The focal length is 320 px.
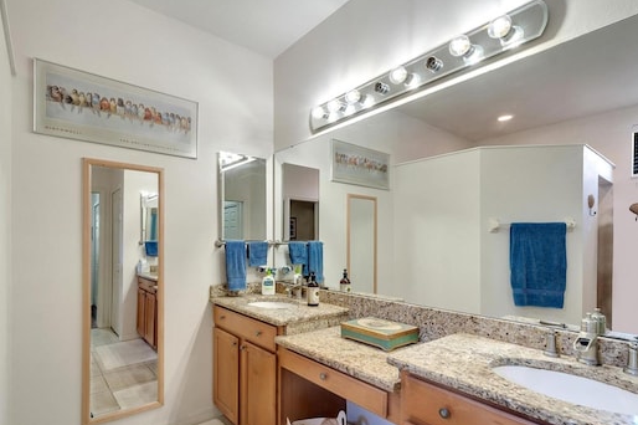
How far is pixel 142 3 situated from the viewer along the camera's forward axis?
2161 millimetres

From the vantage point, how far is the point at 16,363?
159 cm

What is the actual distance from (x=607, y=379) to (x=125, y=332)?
7.95ft

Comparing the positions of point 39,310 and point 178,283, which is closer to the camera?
point 39,310

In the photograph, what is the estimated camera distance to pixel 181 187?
90.4 inches

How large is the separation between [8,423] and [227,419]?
1315mm

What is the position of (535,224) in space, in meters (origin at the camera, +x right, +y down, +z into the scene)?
(0.90, 0.06, 1.45)

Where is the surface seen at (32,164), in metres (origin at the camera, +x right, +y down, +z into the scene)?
(-1.65, -0.27, 1.72)

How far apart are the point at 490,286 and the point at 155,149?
216cm

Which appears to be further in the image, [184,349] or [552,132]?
[184,349]

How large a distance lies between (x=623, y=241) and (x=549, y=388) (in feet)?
2.03

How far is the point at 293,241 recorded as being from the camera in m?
2.66

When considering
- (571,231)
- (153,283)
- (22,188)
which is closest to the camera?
(571,231)

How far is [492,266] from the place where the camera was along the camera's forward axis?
155cm

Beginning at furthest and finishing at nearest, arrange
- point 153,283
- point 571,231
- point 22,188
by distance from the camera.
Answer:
1. point 153,283
2. point 22,188
3. point 571,231

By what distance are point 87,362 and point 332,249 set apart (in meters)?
1.75

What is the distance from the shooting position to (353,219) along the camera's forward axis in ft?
7.25

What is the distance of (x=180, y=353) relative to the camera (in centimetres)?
221

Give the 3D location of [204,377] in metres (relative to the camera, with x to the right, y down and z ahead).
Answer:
(-0.88, 1.25, 2.31)

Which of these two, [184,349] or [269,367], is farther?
[184,349]

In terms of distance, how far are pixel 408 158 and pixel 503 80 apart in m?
0.53

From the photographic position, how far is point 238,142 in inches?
104

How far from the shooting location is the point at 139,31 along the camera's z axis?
218cm
